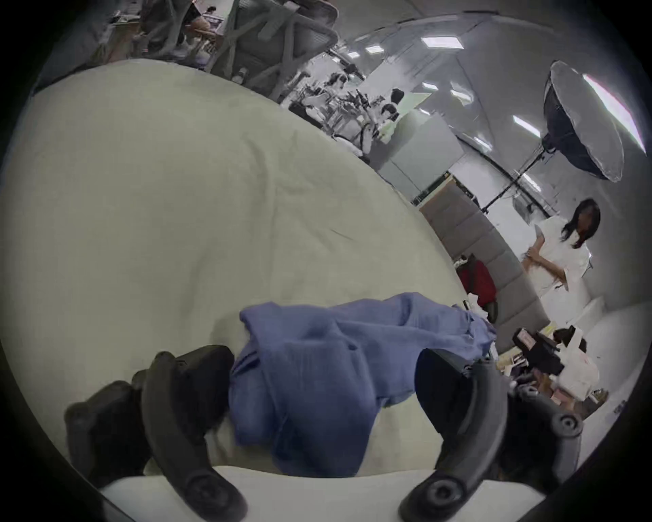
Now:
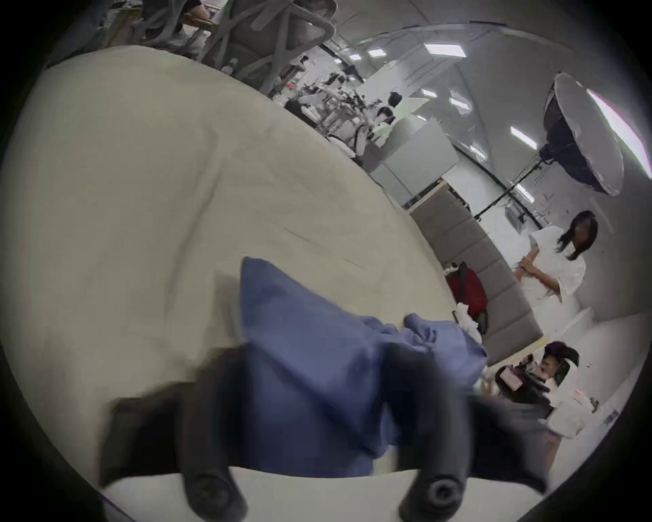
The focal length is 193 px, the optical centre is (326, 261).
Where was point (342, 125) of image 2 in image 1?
[347, 124]
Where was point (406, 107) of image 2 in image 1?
[409, 102]
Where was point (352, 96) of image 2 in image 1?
[355, 95]
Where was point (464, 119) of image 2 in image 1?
[467, 110]
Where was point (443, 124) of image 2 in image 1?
[446, 116]
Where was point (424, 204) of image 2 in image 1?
[433, 199]
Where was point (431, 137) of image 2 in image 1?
[436, 132]
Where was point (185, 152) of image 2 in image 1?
[242, 169]
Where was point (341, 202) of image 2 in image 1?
[363, 205]
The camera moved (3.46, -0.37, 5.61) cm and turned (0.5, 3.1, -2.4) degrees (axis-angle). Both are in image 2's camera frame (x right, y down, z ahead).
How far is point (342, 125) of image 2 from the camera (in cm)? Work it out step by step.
Same point in image 1: (347, 124)
Lens distortion: too large to triangulate
Estimated depth ≈ 298.3 cm
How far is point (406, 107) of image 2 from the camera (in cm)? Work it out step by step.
Same point in image 1: (409, 102)
Lens distortion: too large to triangulate
Estimated depth ≈ 267.0 cm
